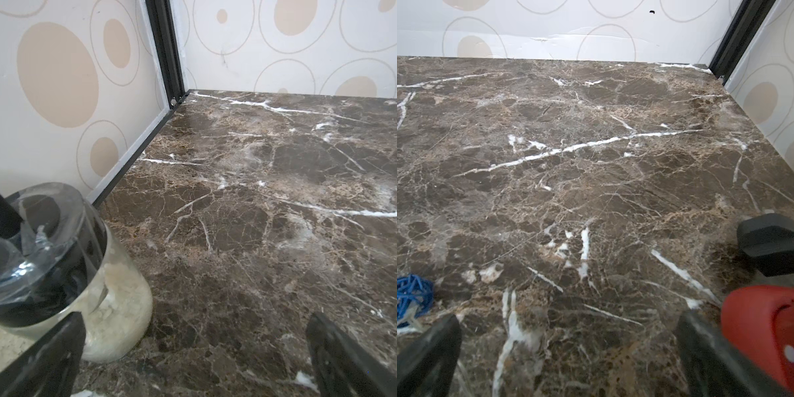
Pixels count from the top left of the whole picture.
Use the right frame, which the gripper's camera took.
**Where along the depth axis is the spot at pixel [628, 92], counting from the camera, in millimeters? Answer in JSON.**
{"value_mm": 312}

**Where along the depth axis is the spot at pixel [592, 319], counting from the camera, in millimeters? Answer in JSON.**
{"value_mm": 148}

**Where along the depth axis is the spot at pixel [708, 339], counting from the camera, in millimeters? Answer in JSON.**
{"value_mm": 83}

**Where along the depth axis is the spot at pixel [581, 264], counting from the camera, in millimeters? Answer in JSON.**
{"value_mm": 167}

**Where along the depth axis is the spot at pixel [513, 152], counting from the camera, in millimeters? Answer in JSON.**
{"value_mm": 220}

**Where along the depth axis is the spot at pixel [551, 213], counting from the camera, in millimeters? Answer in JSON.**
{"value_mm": 187}

